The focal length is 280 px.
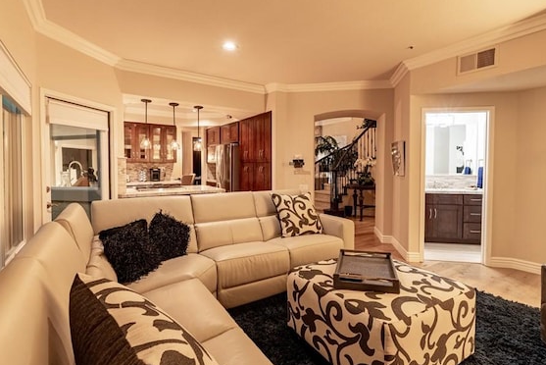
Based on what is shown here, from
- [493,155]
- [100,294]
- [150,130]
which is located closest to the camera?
[100,294]

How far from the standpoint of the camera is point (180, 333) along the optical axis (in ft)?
2.46

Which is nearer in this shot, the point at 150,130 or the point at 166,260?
the point at 166,260

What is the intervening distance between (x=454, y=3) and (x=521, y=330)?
2700 millimetres

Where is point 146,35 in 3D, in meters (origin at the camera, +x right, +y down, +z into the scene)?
(-1.36, -1.58, 3.00)

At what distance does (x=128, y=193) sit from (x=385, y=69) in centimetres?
418

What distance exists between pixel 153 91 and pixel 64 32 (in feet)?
4.11

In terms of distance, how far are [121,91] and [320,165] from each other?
18.3ft

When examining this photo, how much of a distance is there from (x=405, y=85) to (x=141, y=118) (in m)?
6.47

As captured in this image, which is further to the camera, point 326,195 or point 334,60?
point 326,195

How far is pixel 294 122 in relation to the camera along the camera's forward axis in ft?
16.2

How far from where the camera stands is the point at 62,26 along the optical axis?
279 centimetres

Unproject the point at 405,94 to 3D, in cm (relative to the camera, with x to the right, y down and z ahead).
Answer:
(188, -125, 397)

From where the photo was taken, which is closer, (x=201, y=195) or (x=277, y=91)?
(x=201, y=195)

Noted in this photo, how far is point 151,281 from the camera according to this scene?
6.71ft

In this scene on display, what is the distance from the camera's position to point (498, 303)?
2645mm

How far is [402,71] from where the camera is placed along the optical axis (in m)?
3.96

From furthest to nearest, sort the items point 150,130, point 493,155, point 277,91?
1. point 150,130
2. point 277,91
3. point 493,155

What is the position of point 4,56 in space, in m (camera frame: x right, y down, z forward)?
(-1.65, -0.78, 1.72)

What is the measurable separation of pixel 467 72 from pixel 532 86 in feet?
2.97

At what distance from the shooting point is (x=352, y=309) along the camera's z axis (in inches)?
63.4

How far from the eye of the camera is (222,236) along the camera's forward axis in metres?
2.94

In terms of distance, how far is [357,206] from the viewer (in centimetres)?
733
